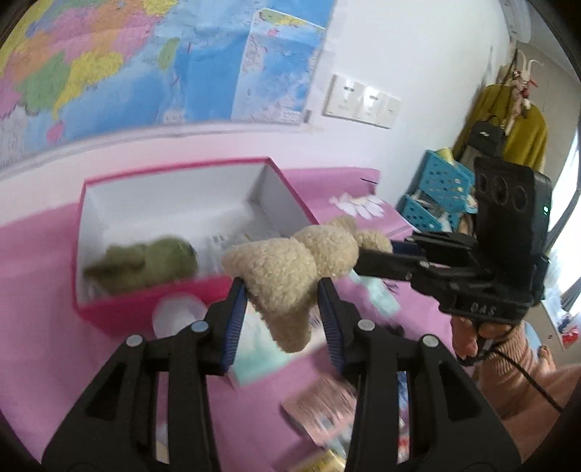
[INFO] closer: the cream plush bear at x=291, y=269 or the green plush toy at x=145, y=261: cream plush bear
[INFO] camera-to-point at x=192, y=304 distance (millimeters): 142
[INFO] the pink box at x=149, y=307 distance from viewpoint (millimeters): 171
